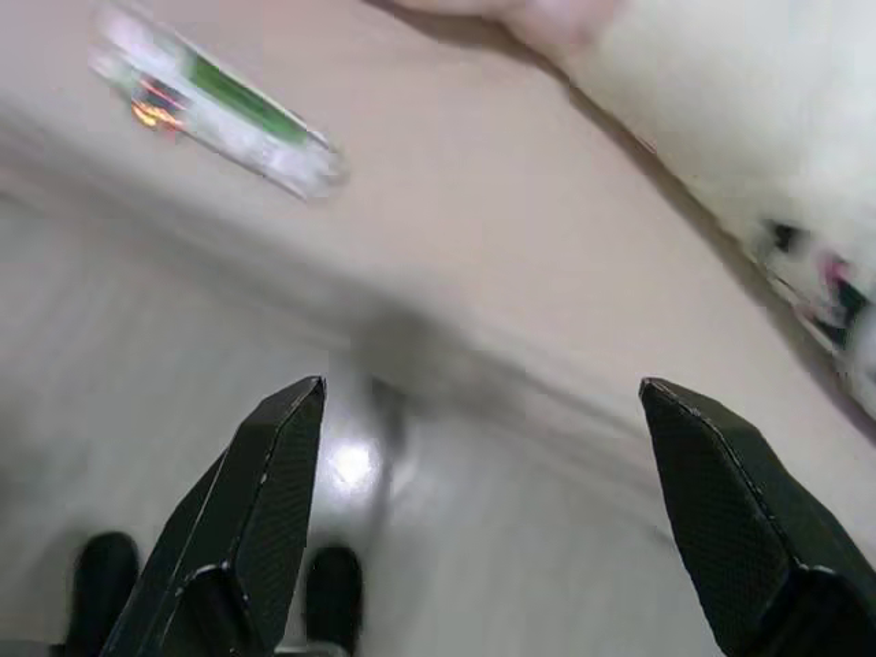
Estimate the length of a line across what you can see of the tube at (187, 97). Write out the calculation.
True size ≈ 12.6 cm
Edge pixels: (98, 35), (322, 192)
Size in pixels = √((322 - 98)² + (192 - 35)²) = 274 px
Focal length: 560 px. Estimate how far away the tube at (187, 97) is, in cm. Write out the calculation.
Depth = focal length · true size / size in pixels = 560 · 12.6 / 274 = 25.8 cm
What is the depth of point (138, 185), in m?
0.265
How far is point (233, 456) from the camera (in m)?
0.081
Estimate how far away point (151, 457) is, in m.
0.624
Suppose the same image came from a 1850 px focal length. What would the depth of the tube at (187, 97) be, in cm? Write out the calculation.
Depth = focal length · true size / size in pixels = 1850 · 12.6 / 274 = 85.1 cm
